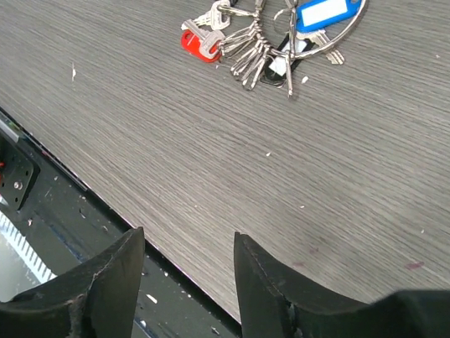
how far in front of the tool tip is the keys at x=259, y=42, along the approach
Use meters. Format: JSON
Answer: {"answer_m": 0.189}
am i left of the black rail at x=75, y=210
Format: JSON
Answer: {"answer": false}
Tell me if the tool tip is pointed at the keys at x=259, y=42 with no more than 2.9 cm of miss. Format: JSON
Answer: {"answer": false}
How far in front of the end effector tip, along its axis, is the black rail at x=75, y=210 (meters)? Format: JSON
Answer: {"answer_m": 0.153}
